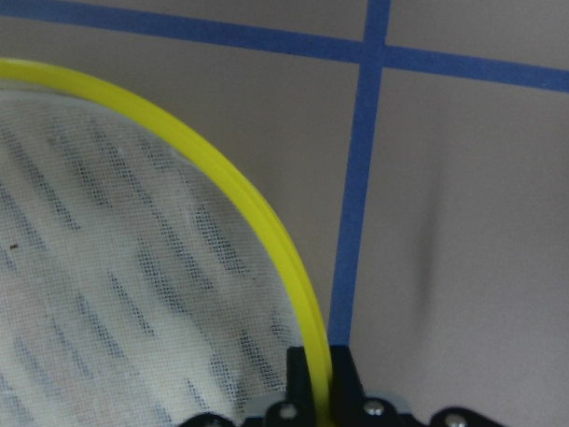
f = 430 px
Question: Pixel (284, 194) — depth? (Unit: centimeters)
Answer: 18.7 cm

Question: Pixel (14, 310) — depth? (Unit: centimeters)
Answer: 17.3 cm

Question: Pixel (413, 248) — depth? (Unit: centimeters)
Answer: 18.7 cm

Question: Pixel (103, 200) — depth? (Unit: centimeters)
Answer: 17.1 cm

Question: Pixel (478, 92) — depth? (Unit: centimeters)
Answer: 18.7 cm

